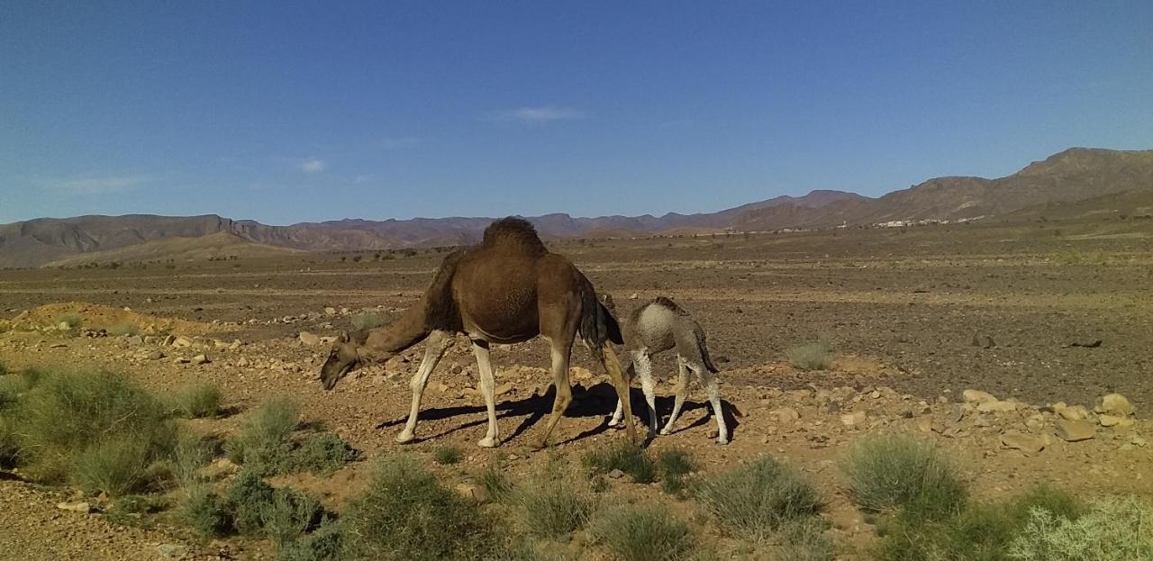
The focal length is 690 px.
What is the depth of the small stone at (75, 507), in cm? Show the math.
Edges: (56, 507), (91, 507)
Physical span ≈ 32.3 cm
Span in the image = 91 - 56 = 35 px
Depth = focal length × physical span / span in the image = 690 × 32.3 / 35 = 636.8 cm
